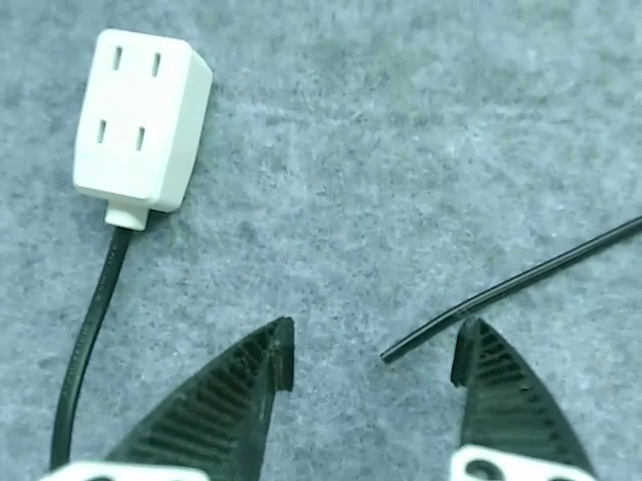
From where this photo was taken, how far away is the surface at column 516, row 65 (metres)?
0.133 metres.

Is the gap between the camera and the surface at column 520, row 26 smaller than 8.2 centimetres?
No.

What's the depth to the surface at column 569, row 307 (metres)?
0.128 metres.

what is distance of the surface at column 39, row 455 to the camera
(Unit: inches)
5.5 inches.

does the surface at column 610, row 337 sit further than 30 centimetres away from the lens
No.

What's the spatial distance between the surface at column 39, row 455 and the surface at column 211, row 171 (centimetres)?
10.2 centimetres.

